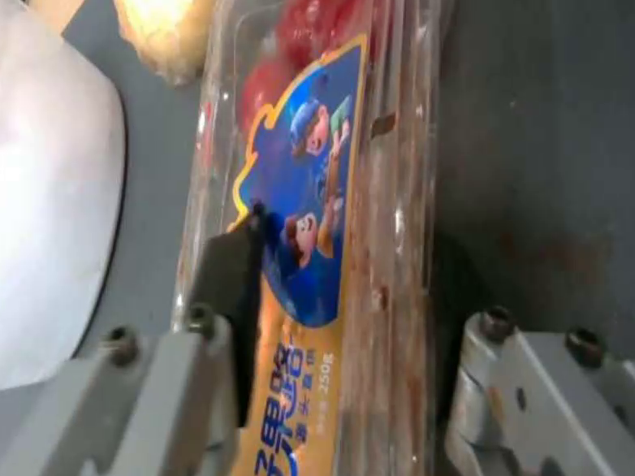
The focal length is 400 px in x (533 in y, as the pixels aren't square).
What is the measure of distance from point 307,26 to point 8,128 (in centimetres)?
17.1

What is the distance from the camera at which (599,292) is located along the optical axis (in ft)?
0.317

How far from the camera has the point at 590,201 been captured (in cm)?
10.1

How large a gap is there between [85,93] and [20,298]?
0.105m

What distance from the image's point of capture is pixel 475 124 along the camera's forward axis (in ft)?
0.397

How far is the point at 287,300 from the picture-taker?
0.126m

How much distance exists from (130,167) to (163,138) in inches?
1.51

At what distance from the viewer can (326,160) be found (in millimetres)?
122

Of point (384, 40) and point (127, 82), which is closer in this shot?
point (384, 40)

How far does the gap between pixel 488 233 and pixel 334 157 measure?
46 mm

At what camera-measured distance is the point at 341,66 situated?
12.2 centimetres

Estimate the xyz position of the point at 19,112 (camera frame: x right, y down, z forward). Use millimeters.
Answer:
(-161, -51, 204)

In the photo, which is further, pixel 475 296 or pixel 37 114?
pixel 37 114

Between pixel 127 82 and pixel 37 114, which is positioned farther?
pixel 127 82

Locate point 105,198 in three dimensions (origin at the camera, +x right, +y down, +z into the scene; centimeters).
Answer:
(-13.5, -1.9, 24.3)

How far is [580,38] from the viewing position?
108 millimetres

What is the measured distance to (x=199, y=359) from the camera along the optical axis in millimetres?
74

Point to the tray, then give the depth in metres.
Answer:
(325, 190), 0.120 metres
